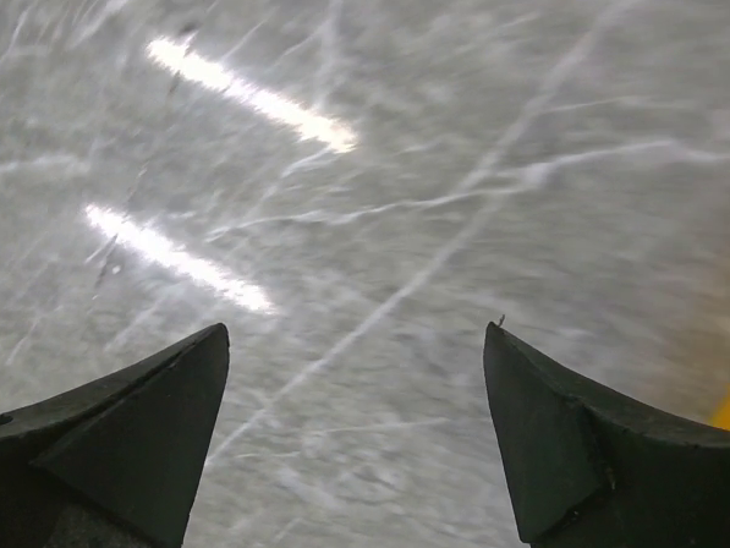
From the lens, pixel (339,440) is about 331 millimeters away.
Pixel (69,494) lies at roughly 73 millimeters from the camera.
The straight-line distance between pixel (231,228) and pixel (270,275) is 40 millimeters.
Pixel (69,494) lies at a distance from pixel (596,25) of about 325 millimeters.
